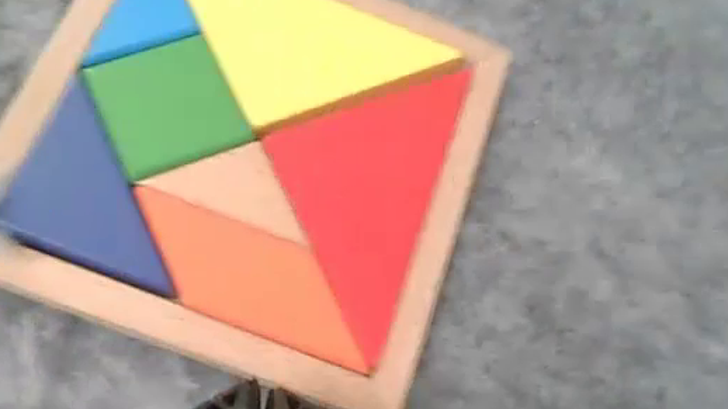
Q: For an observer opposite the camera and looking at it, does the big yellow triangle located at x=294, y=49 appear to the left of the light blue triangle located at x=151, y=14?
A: yes
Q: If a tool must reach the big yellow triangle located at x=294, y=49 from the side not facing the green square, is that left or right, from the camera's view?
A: right
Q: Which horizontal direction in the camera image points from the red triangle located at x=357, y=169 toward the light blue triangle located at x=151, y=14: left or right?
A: left
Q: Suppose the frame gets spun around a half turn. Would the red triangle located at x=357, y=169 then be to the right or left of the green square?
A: left
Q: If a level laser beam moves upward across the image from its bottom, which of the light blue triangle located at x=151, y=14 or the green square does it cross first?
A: the green square
